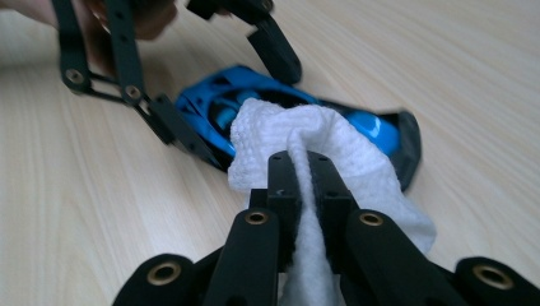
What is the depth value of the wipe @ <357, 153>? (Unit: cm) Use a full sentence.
In this image, the depth of the wipe @ <357, 153> is roughly 11.9 centimetres.

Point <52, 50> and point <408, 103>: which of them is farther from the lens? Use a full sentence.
Between point <52, 50> and point <408, 103>, the more distant from the lens is point <52, 50>.

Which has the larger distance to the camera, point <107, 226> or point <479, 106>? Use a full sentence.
Between point <107, 226> and point <479, 106>, the greater distance from the camera belongs to point <479, 106>.

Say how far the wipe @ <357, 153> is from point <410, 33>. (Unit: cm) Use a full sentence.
The real-world distance between the wipe @ <357, 153> and point <410, 33> is approximately 17.3 centimetres.

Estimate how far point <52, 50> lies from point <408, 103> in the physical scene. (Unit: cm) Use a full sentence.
The direct distance between point <408, 103> and point <52, 50> works out to 31.6 centimetres.

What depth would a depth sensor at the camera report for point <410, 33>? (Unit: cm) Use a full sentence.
Point <410, 33> is at a depth of 23.3 centimetres.

